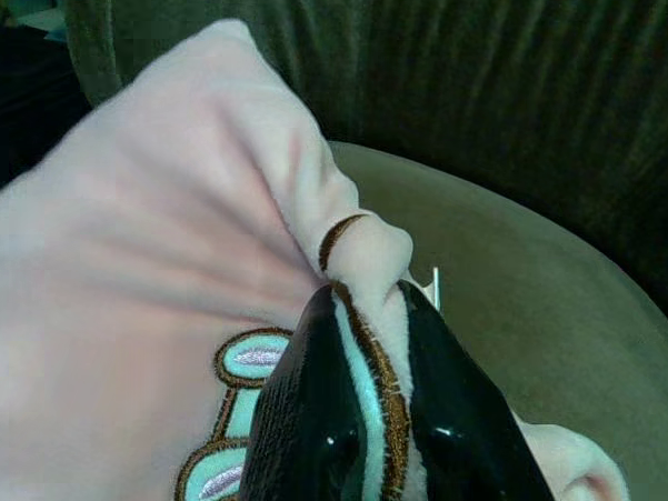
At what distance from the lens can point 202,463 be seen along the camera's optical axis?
0.318 feet

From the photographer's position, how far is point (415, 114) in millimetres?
552

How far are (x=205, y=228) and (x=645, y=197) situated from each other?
0.484 m

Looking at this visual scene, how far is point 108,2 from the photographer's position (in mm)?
430

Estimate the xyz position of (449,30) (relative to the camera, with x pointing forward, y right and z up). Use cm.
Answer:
(50.1, 13.0, 24.7)

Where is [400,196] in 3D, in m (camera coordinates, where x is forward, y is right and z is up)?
(0.511, 0.076, 0.062)

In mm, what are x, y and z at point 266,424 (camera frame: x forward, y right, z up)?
(67, -10, -26)

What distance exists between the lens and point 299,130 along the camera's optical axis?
0.389 feet

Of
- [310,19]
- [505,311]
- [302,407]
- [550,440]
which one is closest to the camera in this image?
[302,407]

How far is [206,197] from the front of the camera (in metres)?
0.126

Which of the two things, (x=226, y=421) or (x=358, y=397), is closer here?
(x=358, y=397)

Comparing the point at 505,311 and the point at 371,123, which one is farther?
the point at 371,123

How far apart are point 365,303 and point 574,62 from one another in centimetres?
49.5

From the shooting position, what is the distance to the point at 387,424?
2.50 inches

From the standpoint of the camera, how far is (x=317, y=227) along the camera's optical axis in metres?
0.102

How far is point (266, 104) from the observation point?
0.125 m

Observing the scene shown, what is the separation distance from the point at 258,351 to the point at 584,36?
0.496 meters

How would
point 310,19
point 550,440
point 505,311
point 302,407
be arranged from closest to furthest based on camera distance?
point 302,407 < point 550,440 < point 505,311 < point 310,19

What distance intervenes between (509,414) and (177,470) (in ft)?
0.236

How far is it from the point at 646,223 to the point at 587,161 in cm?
8.6

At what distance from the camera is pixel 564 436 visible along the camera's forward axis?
0.314 feet

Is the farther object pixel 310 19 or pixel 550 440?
pixel 310 19

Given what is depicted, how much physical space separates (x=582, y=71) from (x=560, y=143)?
0.242 feet
